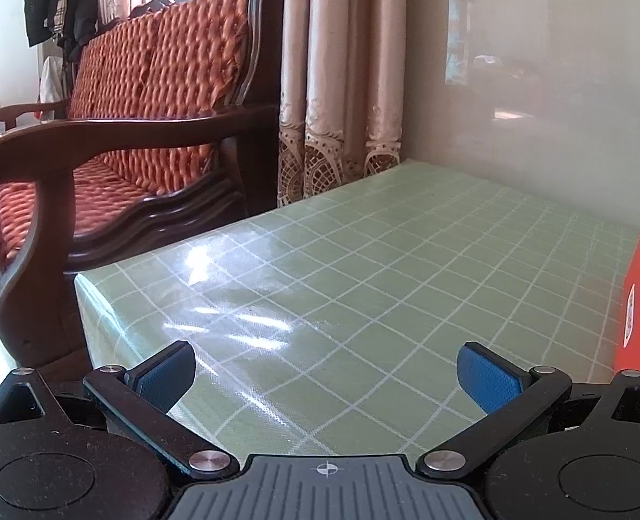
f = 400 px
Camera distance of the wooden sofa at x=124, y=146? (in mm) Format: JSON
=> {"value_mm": 532}
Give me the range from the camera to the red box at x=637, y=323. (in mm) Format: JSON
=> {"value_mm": 183}
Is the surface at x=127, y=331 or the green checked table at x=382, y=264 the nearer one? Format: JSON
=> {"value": "surface at x=127, y=331"}
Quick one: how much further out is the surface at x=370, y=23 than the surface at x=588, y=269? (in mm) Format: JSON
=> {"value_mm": 240}
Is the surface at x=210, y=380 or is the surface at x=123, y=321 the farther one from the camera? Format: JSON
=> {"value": "surface at x=123, y=321"}
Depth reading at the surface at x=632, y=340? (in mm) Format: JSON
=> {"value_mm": 183}
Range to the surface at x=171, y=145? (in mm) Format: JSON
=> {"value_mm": 593}
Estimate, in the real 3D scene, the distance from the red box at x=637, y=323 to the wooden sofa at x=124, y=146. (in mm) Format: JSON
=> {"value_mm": 630}
